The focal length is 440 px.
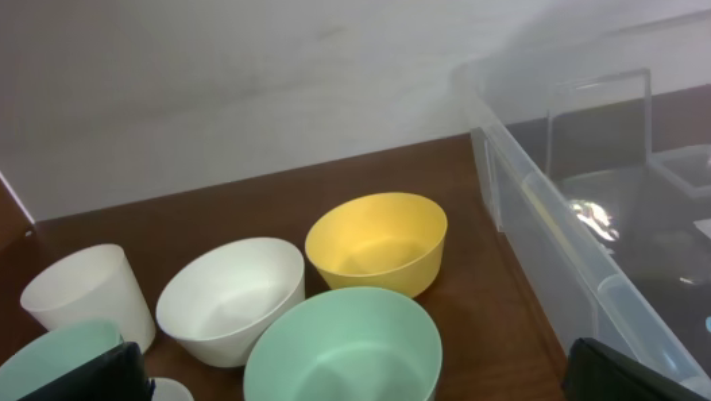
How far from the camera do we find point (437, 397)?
0.273 m

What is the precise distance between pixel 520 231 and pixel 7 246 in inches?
27.68

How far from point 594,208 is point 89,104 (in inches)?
25.03

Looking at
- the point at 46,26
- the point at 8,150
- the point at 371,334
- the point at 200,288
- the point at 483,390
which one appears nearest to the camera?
the point at 483,390

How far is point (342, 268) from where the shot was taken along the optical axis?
0.402 metres

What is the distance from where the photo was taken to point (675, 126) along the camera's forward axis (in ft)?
1.418

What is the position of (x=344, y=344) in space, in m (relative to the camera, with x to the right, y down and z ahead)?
(-0.008, 0.104, 0.314)

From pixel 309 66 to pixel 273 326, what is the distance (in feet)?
1.270

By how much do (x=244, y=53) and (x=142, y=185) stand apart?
10.28 inches

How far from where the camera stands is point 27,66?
1.918 feet

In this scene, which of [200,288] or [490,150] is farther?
[200,288]

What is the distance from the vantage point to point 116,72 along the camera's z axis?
1.919 ft

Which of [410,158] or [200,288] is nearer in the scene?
[200,288]

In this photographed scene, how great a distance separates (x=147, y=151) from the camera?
0.636m

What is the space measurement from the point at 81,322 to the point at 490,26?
0.530m

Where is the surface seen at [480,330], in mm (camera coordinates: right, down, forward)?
(91, 93, 312)

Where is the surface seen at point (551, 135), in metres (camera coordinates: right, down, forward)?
(0.198, -0.065, 0.440)

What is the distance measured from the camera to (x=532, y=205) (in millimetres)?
218

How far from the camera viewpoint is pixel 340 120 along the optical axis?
61.0 centimetres

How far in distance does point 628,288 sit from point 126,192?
2.239 ft

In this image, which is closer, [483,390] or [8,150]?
[483,390]

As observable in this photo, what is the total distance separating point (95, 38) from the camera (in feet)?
1.857

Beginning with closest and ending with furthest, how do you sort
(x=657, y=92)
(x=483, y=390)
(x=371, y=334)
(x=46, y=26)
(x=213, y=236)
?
(x=483, y=390) → (x=371, y=334) → (x=657, y=92) → (x=213, y=236) → (x=46, y=26)
